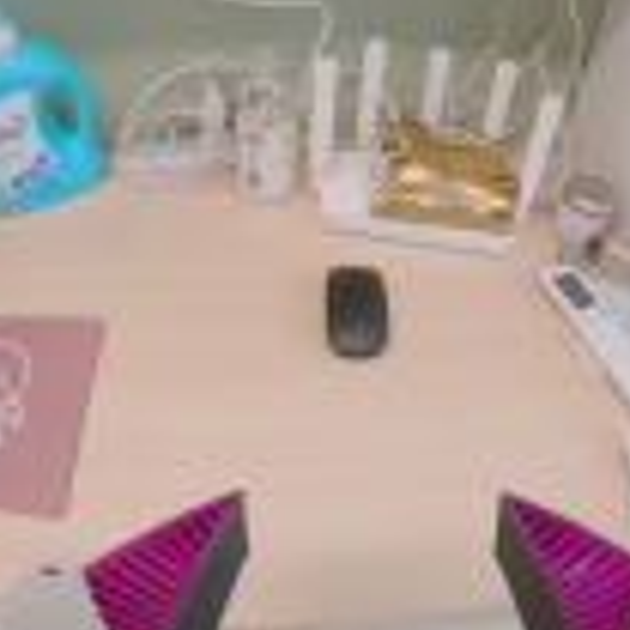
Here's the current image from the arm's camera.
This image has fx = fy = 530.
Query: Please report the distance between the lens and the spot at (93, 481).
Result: 0.395 m
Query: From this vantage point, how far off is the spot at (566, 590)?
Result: 0.096 m
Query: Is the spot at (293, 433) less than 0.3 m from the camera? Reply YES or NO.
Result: NO
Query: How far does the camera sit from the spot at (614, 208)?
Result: 0.554 m
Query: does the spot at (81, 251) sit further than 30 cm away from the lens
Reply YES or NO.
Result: YES
